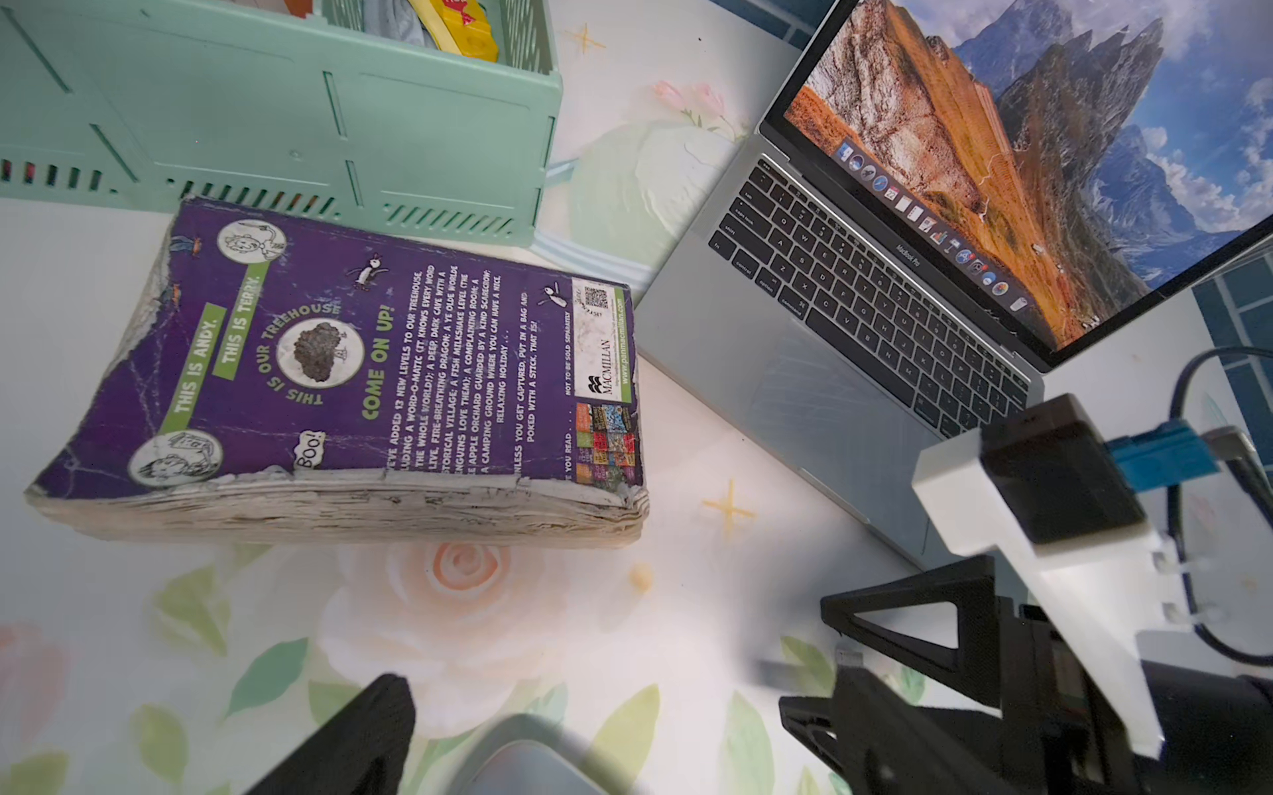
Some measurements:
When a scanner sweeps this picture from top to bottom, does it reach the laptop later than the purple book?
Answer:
no
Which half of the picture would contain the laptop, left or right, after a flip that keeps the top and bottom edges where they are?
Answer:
left
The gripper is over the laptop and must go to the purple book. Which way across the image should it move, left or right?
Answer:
left
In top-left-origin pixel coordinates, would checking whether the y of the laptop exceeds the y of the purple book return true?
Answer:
no
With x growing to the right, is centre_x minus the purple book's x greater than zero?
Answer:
yes
